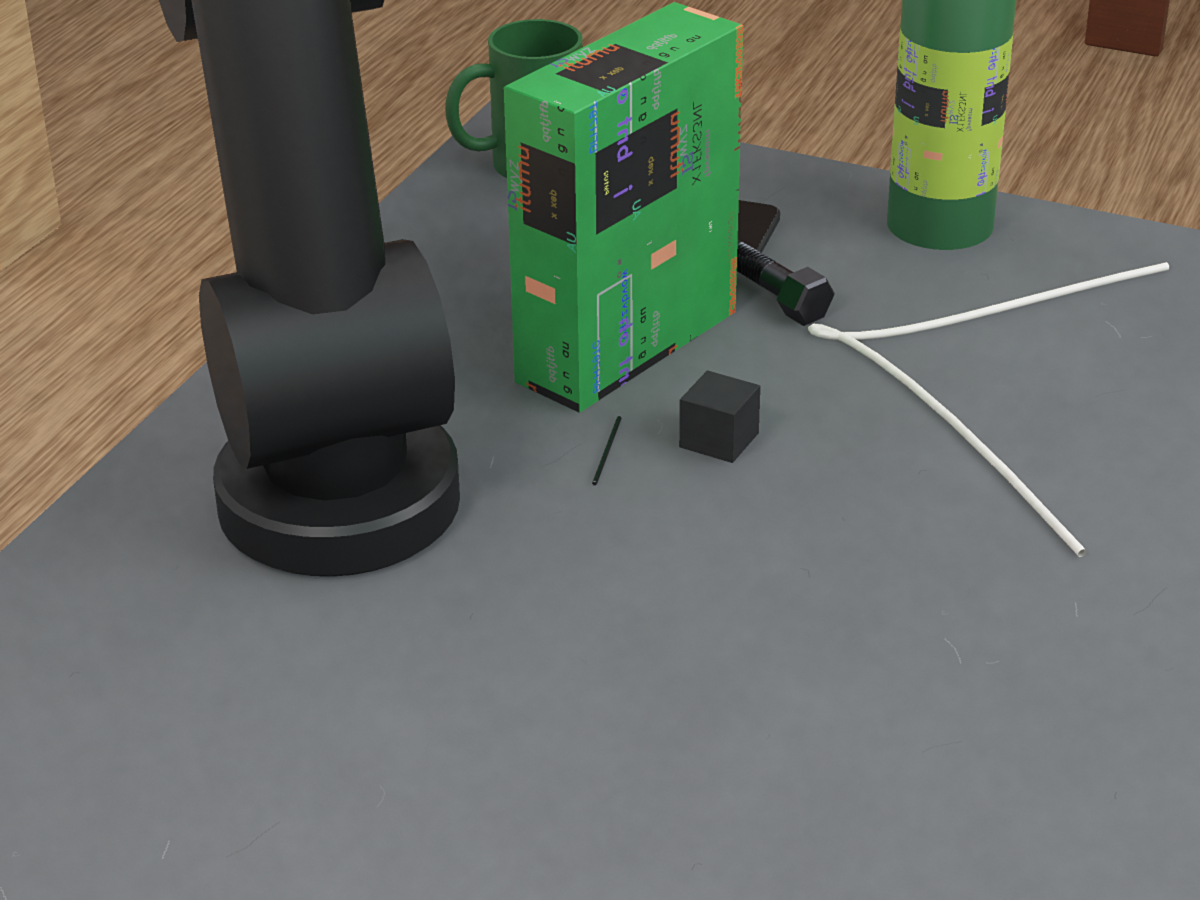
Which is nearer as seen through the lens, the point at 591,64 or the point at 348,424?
the point at 348,424

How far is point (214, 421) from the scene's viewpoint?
144.1cm

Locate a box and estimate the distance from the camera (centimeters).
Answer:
[623, 202], 139.6 centimeters

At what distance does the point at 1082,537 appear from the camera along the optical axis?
1333 millimetres

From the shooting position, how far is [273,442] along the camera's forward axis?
126.1cm

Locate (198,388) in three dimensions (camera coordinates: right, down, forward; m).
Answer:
(-0.257, -0.039, 1.473)

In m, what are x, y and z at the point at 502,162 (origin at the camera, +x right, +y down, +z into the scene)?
(-0.072, -0.213, 1.700)

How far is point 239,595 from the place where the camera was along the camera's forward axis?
1.296 metres

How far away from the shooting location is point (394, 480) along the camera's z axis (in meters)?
1.326

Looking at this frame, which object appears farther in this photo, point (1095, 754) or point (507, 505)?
point (507, 505)

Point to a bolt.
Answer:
(790, 287)

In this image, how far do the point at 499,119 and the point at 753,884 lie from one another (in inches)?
29.37

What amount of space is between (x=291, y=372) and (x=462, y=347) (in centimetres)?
28.0

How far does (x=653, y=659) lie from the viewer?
1.246 meters

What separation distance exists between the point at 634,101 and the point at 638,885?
1.612 feet

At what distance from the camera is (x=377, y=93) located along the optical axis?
12.250 ft

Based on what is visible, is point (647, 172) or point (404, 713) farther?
point (647, 172)

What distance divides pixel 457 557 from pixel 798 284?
1.094ft

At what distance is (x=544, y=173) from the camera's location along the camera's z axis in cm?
136.6
